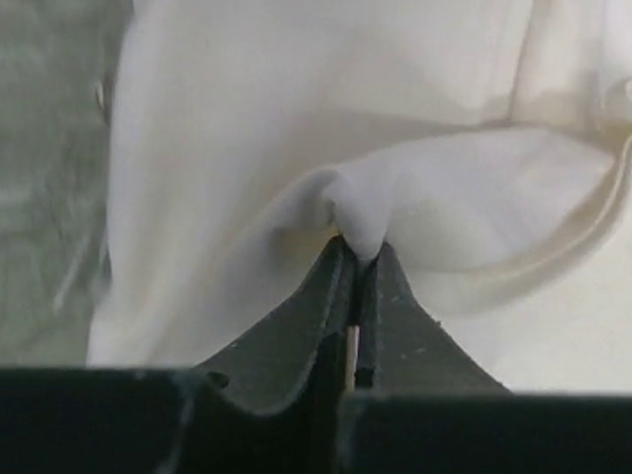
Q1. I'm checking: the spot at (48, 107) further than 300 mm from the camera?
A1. Nope

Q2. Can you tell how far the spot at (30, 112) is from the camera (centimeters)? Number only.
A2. 18.2

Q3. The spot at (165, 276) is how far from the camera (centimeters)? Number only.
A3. 20.9

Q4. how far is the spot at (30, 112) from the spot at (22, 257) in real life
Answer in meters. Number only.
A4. 0.040

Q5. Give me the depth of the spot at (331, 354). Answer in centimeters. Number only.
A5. 8.9

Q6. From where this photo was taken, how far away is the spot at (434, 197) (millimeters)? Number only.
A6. 188

